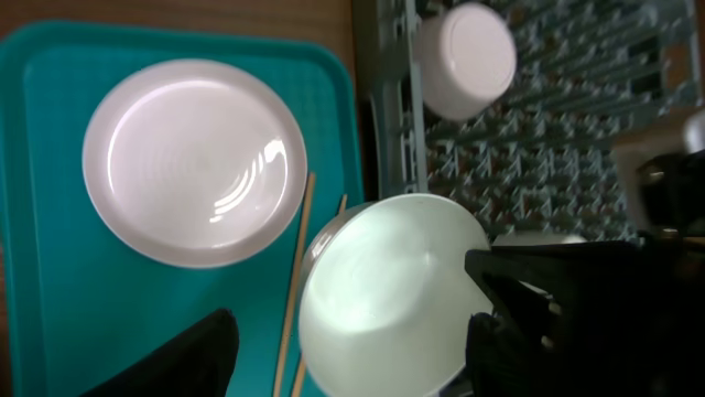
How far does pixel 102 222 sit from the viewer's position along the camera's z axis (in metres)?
0.305

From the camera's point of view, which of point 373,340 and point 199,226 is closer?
point 373,340

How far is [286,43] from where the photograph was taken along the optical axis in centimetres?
36.4

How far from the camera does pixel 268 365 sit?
1.152ft

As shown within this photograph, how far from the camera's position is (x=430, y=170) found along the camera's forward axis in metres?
0.425

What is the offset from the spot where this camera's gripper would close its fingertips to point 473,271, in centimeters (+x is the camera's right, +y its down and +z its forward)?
(7.2, 0.9, 11.7)

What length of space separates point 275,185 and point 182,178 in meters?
0.086

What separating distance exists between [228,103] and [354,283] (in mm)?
223

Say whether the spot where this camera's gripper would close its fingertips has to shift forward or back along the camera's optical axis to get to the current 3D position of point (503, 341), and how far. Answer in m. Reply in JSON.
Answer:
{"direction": "back", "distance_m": 0.020}

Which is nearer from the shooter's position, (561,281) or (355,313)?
(561,281)

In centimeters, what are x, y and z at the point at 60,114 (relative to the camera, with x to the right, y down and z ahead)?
(-24.6, -7.2, 29.7)

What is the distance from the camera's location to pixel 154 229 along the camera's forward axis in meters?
0.316

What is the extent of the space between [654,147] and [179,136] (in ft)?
1.111

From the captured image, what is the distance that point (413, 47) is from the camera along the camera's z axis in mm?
322

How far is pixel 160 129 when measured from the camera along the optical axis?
32.3cm

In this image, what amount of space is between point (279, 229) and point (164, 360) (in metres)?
0.288

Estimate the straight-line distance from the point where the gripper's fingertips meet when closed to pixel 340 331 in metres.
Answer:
0.138

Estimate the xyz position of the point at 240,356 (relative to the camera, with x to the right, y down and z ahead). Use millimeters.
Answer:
(-109, 150, 342)

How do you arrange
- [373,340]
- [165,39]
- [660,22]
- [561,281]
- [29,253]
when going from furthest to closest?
[660,22] > [165,39] > [29,253] > [373,340] > [561,281]

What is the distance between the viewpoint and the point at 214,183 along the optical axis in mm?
339

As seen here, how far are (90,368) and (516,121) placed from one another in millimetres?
535

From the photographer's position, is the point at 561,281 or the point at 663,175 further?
the point at 561,281

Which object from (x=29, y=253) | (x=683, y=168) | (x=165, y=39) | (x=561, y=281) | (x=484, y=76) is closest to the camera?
(x=683, y=168)

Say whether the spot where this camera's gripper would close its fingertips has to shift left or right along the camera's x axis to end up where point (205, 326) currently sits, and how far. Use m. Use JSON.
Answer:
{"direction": "left", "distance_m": 0.032}

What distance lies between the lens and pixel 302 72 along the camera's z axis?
0.382 metres

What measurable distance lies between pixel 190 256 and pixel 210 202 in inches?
2.07

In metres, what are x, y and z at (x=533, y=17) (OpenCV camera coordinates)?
(0.251, -0.255, 0.496)
